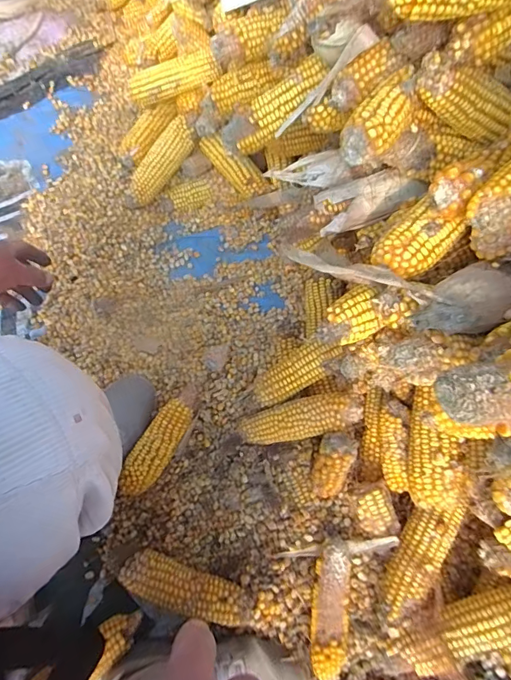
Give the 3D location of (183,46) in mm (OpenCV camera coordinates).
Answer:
(-118, -481, 680)

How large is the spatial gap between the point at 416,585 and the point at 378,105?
46.7 centimetres

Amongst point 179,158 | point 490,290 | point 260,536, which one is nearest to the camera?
point 490,290

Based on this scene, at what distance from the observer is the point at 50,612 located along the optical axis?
1.808 feet

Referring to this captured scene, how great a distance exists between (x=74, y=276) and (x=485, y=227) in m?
0.589

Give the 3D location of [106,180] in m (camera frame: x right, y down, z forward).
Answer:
(-0.247, -0.266, 0.691)

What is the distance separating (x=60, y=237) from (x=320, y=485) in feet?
1.824

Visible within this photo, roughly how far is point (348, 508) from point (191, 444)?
8.77 inches

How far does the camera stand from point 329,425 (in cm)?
51.2

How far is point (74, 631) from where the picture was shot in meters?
0.533

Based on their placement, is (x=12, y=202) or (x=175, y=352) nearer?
(x=175, y=352)

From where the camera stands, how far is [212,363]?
1.959ft

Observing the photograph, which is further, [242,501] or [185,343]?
[185,343]

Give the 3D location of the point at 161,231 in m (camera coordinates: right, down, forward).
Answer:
(-0.161, -0.184, 0.708)

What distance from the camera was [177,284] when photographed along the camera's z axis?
2.264 ft

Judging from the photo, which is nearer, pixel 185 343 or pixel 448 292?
pixel 448 292

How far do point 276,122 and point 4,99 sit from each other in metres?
0.658

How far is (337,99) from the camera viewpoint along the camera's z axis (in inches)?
16.93

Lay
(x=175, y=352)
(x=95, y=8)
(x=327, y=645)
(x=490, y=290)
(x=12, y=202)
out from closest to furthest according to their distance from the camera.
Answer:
1. (x=490, y=290)
2. (x=327, y=645)
3. (x=175, y=352)
4. (x=12, y=202)
5. (x=95, y=8)

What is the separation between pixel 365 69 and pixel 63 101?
0.665 m

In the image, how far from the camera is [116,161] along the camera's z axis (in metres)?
0.702

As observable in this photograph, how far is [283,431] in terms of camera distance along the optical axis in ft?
1.756

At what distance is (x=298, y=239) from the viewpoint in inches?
19.09
